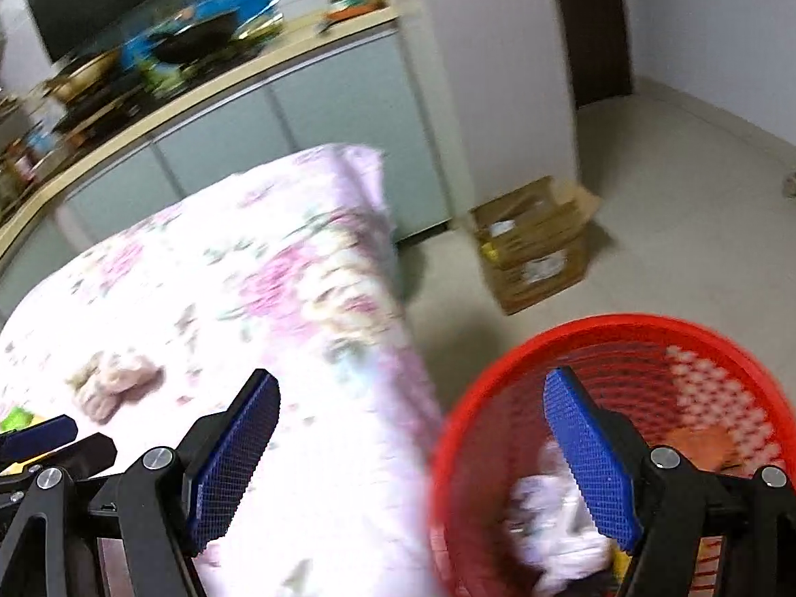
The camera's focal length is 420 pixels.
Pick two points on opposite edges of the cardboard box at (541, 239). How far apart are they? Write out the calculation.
True span: about 30.0 cm
Edge pixels: (519, 189), (564, 288)
Span in the image = sqrt((564 - 519)^2 + (288 - 189)^2) = 109 px
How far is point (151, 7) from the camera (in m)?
1.126
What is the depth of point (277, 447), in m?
0.211
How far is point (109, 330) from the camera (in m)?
0.355
